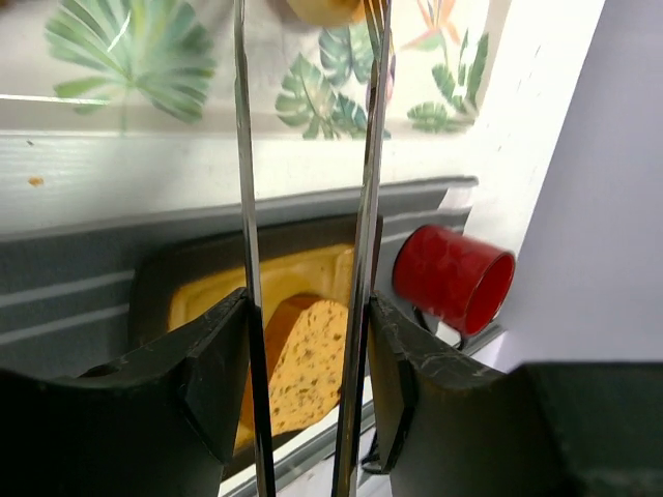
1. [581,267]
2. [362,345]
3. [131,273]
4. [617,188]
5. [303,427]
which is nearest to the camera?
[362,345]

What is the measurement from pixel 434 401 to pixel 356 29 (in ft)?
0.84

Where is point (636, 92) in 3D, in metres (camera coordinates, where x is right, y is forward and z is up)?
(0.432, 0.556, 0.221)

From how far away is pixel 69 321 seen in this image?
20.0cm

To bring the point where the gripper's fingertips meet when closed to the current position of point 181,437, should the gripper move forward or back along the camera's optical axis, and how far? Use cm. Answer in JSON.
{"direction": "back", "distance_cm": 7.2}

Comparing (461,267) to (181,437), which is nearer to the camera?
(181,437)

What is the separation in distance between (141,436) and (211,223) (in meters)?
0.18

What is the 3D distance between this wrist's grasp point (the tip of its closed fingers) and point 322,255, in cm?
15.6

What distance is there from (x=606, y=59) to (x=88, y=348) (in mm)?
699

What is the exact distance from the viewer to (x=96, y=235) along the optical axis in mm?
194

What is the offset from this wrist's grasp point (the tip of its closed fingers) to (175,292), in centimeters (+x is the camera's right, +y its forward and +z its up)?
(-7.4, 6.8, -0.5)

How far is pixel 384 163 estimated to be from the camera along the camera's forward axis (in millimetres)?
331

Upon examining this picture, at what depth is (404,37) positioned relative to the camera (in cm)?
28.6

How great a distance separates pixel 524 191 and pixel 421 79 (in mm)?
339

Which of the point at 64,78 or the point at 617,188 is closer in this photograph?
the point at 64,78

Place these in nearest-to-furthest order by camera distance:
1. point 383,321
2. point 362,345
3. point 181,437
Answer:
point 181,437
point 383,321
point 362,345

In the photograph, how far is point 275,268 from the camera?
278mm

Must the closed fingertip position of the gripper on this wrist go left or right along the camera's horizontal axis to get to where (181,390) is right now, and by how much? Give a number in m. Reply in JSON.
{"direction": "left", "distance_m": 0.022}

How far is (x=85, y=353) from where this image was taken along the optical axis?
213 millimetres

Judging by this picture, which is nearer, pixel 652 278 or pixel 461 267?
pixel 461 267

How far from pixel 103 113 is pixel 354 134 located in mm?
167

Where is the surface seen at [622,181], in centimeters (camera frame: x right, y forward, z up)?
(44.5, 60.0, 10.6)

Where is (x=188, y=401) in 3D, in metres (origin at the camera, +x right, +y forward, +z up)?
(-0.027, 0.080, -0.029)

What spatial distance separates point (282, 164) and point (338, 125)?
0.165 ft

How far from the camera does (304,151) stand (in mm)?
267

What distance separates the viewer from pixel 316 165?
11.02 inches

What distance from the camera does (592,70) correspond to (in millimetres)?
569
